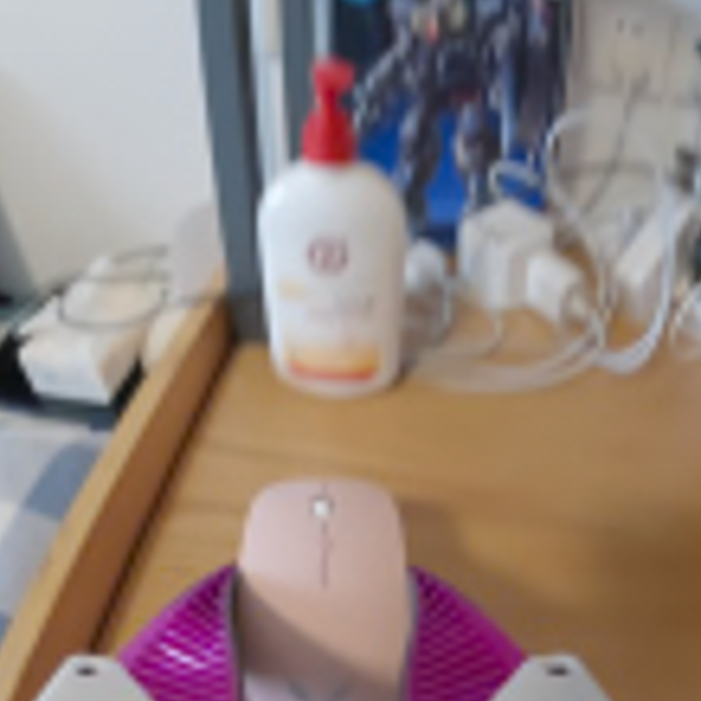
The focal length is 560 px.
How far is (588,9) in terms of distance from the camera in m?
0.410

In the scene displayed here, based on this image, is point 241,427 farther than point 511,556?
Yes

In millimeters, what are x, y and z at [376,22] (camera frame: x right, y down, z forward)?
(24, -258, 389)

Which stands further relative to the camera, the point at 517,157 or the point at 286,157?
the point at 286,157

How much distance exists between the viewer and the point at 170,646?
4.03 inches

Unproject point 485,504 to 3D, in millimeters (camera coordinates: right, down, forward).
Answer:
(78, 88, 308)

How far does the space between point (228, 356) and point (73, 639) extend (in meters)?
0.239

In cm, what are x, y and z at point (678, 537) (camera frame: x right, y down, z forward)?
(19.6, 10.9, 27.9)

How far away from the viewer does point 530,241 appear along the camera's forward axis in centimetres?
43.0

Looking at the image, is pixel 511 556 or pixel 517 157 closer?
pixel 511 556

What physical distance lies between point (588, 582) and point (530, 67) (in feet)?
1.225

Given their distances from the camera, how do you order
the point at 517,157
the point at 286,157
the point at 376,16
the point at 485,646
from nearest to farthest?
the point at 485,646 < the point at 376,16 < the point at 517,157 < the point at 286,157

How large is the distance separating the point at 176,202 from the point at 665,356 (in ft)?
1.756

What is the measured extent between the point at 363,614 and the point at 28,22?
67.6 centimetres

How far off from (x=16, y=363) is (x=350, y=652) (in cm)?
60.5

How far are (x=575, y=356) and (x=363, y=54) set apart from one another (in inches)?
11.38

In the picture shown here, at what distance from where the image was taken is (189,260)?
45.1 centimetres

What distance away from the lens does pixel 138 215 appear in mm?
636

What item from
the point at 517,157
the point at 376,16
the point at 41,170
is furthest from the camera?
the point at 41,170

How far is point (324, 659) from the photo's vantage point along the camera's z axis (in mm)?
130

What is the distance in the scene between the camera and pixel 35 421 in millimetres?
500

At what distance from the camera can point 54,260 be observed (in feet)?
2.284

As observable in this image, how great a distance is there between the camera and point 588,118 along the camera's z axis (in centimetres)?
47.5
